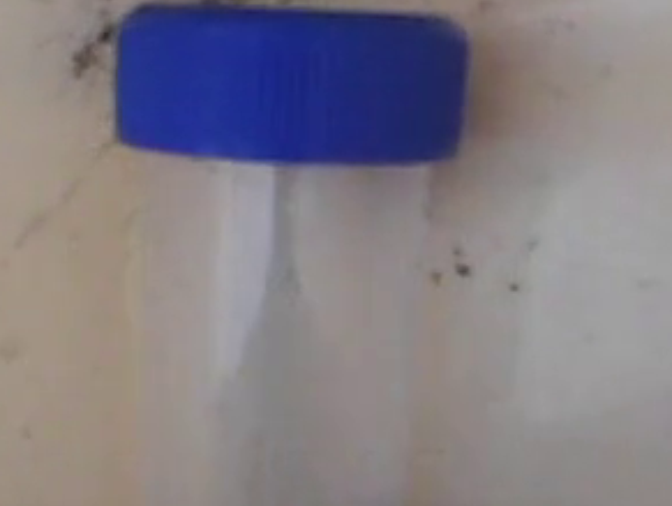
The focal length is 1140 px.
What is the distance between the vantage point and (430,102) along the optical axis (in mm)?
95

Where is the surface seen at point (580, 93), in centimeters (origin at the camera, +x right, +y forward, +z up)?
(2.2, 10.6, 1.4)

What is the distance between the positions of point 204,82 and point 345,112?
12 millimetres

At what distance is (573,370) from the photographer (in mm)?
109

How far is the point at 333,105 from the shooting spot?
0.299ft

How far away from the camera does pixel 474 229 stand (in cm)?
10.9

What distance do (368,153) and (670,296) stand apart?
0.033 metres

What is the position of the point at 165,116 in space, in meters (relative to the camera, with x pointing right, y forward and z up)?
(-0.014, 0.094, 0.011)

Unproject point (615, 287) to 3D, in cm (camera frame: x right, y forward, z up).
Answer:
(2.6, 10.7, -0.3)

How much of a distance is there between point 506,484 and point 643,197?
0.030m

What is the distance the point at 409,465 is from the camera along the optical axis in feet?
0.370

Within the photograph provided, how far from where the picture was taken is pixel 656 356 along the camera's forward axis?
0.348 feet

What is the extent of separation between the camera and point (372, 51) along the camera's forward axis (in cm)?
9.1

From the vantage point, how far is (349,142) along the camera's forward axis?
9.2 cm

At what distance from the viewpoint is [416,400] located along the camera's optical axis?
112 millimetres
